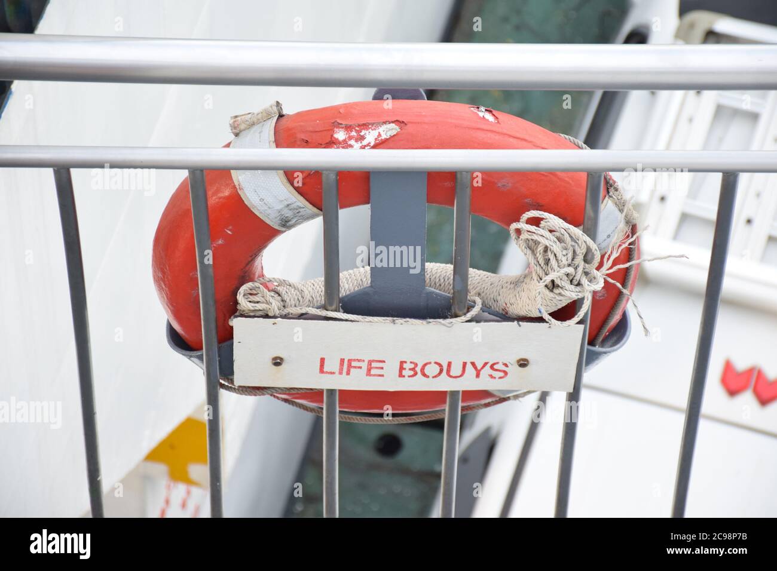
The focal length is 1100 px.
In real life, the rope knot at (558, 261) is about sixteen centimetres long.
Taking depth into account, the red lifebuoy at (354, 190) and the rope knot at (558, 261) are thirty-one centimetres apart.
The depth of the white wooden sign is one hundred fifty-eight centimetres.
A ruler laid along the white wooden sign would read about forty-nine centimetres.
The true width of the white reflective tape on buoy at (269, 184) is seven centimetres.
The breadth of the red lifebuoy is about sixty-four centimetres.
